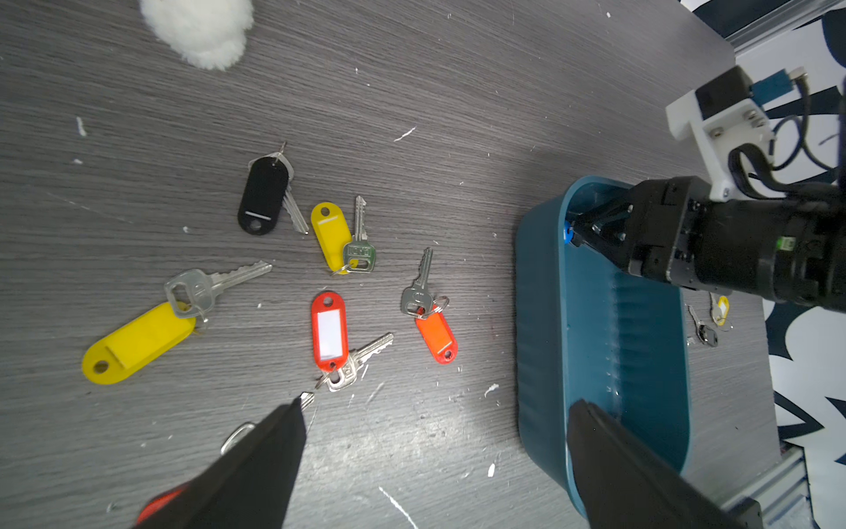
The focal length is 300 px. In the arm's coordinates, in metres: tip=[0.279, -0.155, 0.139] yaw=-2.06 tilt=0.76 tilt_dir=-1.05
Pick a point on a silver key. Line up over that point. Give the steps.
Silver key: at (204, 287)
Spot straight below the gripper: (348, 360)
Error right in the image: about -0.085 m
Error up in the image: about 0.045 m
Image right, in the arm's axes = (cos(yaw), sin(yaw)) = (cos(-2.06), sin(-2.06)) = (-0.470, -0.883)
Image up, in the arm's axes = (-sin(yaw), cos(yaw)) = (0.883, -0.470)
Move = error right * image right + error up * image up = -0.085 * (-0.470, -0.883) + 0.045 * (0.883, -0.470) = (0.080, 0.054) m
Goal = tip + move = (0.279, -0.155) + (0.080, 0.054) = (0.359, -0.101) m
Distance to move = sqrt(0.080^2 + 0.054^2) = 0.097 m
Lined up before moving (within 0.02 m)? 0.097 >= 0.02, so no
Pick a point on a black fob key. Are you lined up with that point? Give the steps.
Black fob key: at (265, 186)
Spot straight below the gripper: (348, 360)
Error right in the image: about -0.058 m
Error up in the image: about 0.106 m
Image right, in the arm's axes = (cos(yaw), sin(yaw)) = (cos(-2.06), sin(-2.06)) = (-0.470, -0.883)
Image up, in the arm's axes = (-sin(yaw), cos(yaw)) = (0.883, -0.470)
Move = error right * image right + error up * image up = -0.058 * (-0.470, -0.883) + 0.106 * (0.883, -0.470) = (0.121, 0.001) m
Goal = tip + move = (0.279, -0.155) + (0.121, 0.001) = (0.400, -0.154) m
Distance to move = sqrt(0.121^2 + 0.001^2) = 0.121 m
Lined up (within 0.02 m)? 0.121 >= 0.02, so no
